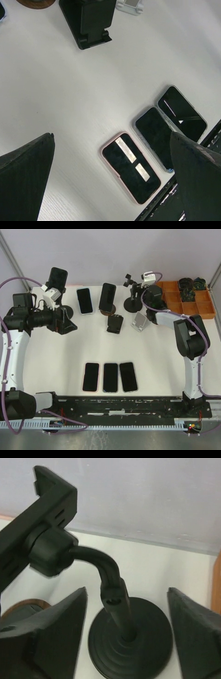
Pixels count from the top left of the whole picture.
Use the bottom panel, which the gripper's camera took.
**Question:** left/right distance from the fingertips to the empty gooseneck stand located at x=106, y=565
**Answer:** left 1.1 cm

